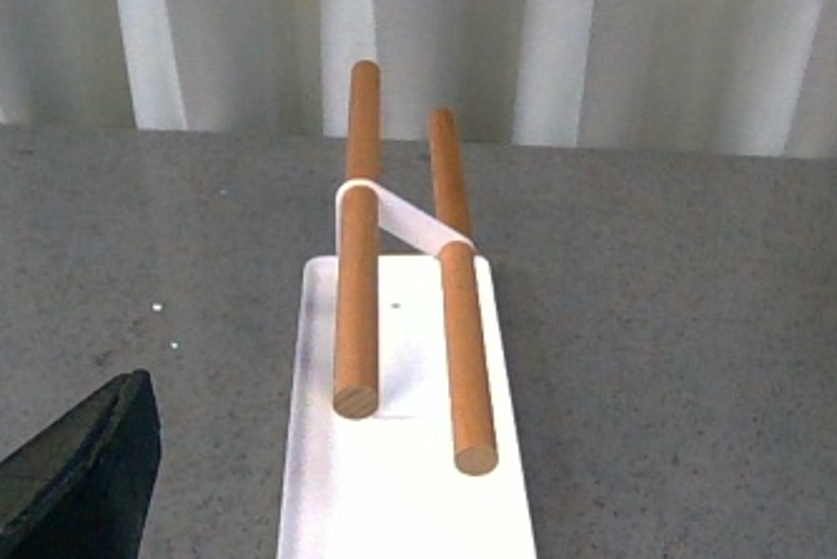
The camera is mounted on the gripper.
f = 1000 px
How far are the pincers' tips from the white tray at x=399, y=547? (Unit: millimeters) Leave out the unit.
340
